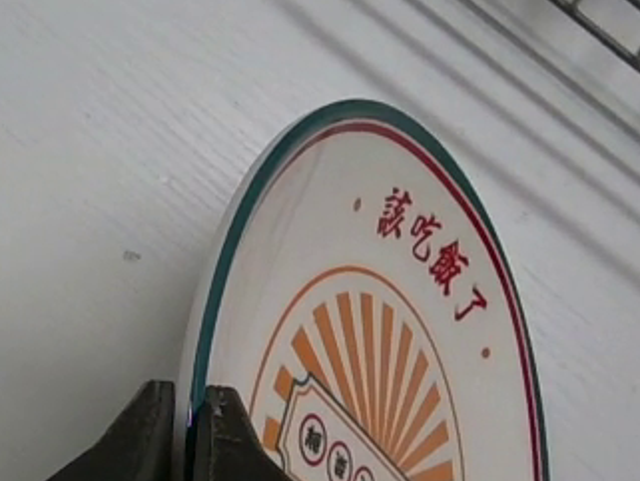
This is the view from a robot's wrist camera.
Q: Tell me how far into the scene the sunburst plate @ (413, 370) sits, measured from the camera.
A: I'd estimate 9in.
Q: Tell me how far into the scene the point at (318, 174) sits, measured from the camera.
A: I'd estimate 8in.
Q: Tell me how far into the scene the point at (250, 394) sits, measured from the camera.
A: I'd estimate 7in.
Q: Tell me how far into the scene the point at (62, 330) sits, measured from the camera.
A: I'd estimate 10in.
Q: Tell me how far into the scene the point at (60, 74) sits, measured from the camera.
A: I'd estimate 10in.
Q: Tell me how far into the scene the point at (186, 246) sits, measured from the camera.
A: I'd estimate 10in.
